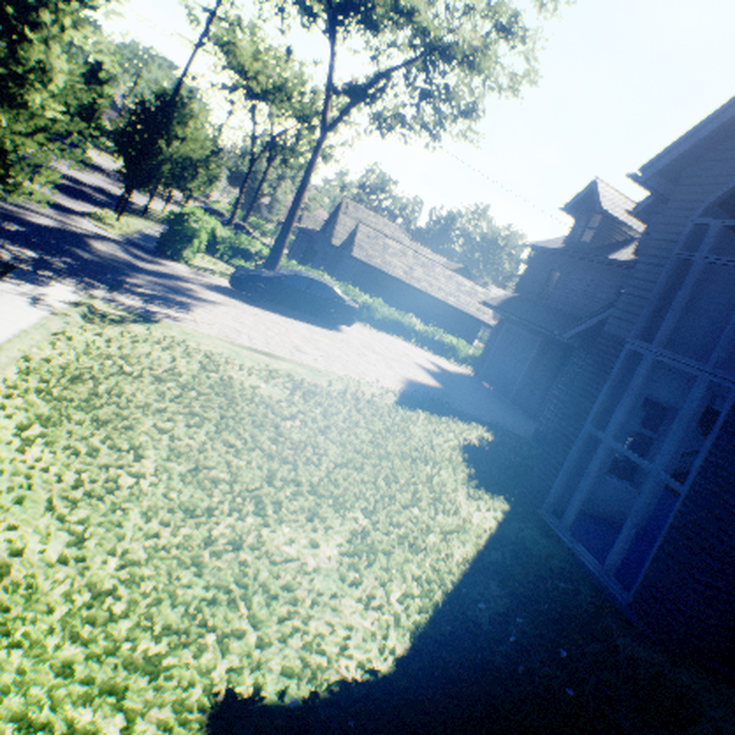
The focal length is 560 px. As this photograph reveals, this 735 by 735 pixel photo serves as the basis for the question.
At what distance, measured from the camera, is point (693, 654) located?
24.5ft

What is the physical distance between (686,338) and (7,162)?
43.1ft

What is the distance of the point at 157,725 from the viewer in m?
4.48

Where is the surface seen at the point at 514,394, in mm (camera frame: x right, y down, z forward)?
(6274, 1083, 23607)

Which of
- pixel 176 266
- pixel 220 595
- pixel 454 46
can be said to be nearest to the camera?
pixel 220 595

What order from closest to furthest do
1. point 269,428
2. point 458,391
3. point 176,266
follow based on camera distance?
point 269,428 < point 458,391 < point 176,266

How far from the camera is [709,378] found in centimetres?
797

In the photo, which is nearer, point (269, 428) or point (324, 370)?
point (269, 428)

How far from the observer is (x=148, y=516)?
268 inches

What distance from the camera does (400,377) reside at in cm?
1791

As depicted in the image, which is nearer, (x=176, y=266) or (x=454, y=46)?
(x=176, y=266)

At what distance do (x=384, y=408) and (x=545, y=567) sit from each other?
20.3ft

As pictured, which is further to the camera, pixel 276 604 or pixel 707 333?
pixel 707 333

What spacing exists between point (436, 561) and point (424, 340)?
93.0ft

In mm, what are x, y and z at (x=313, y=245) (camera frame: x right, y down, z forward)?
(-5342, -12714, 57440)

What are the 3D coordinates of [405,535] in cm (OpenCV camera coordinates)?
(56, 224, 800)

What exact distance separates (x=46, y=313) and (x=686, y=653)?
11728mm

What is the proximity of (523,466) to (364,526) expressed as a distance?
19.5ft

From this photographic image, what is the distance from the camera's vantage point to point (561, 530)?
978 centimetres

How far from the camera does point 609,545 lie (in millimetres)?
10421

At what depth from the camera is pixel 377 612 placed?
20.6 feet

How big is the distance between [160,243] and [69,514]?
19301 mm

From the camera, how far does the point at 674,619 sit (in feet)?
24.1
